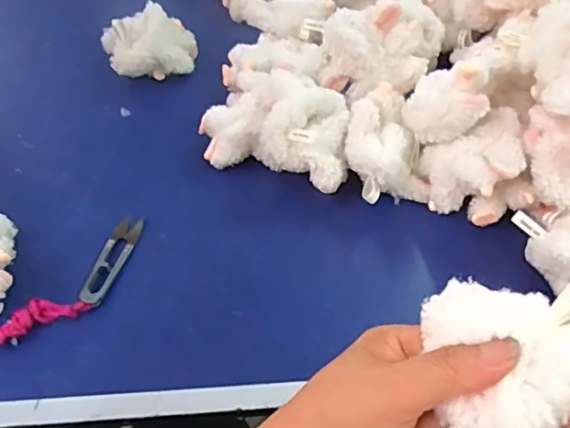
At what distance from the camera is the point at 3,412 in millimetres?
396

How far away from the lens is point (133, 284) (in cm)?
48.1

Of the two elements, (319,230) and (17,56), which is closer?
(319,230)

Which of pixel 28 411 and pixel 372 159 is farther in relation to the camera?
pixel 372 159

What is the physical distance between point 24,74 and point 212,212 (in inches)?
12.52

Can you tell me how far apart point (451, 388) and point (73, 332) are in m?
0.32

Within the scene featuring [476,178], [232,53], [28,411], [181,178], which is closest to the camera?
[28,411]

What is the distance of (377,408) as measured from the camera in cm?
24.5

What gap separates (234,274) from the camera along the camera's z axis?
1.658 ft

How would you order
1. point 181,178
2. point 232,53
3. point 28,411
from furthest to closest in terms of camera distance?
point 232,53, point 181,178, point 28,411

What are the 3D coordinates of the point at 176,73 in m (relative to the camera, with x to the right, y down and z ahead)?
(-0.124, -0.160, 0.640)

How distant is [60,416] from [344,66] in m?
0.44

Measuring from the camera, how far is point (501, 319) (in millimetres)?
247

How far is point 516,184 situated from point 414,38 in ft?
0.62

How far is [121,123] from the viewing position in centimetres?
61.1

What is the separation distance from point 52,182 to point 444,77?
390 mm

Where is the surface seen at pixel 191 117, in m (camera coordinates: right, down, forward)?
(-0.101, -0.104, 0.603)

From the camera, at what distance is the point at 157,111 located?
24.54 inches

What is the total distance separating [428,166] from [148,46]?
330 millimetres

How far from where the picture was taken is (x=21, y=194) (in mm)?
537

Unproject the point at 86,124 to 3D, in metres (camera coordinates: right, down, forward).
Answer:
(-0.218, -0.098, 0.611)

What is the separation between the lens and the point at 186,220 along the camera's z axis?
53.0cm

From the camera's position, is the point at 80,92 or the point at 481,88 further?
the point at 80,92
